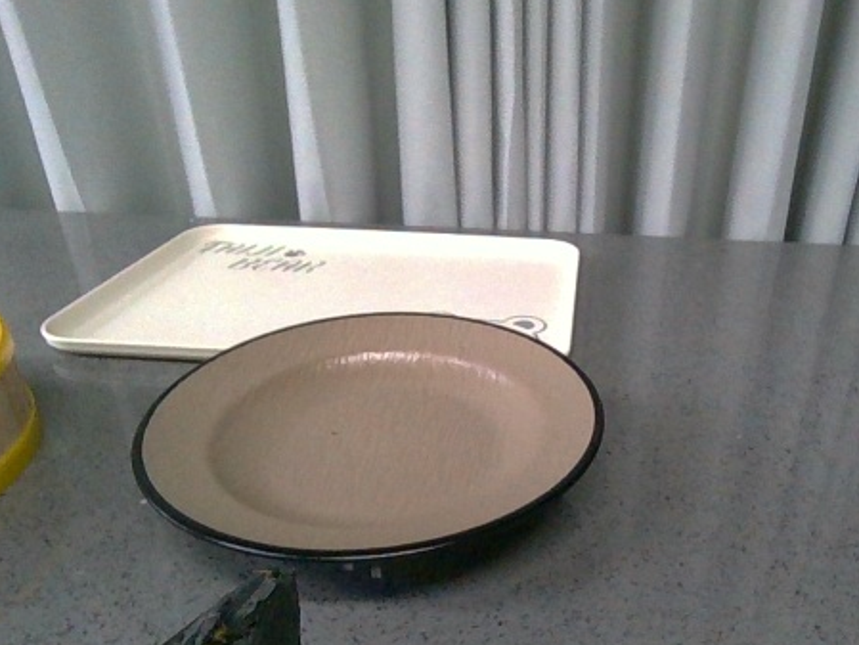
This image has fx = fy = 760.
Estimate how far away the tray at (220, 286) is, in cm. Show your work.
True size ≈ 38.7 cm
Edges: (90, 291), (574, 291)
Size in pixels = 574 - 90 = 484 px
Depth = focal length × true size / size in pixels = 760 × 38.7 / 484 = 60.8 cm
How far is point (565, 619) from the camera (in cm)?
32.3
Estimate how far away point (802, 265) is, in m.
0.72
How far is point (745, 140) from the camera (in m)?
0.75
